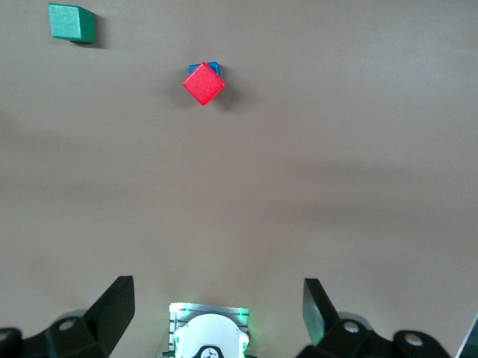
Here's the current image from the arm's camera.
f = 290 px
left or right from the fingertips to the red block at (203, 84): Left
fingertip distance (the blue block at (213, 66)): 41 cm
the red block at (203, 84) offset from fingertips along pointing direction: 31 cm
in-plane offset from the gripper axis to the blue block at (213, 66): Left by 3 cm; up by 21 cm
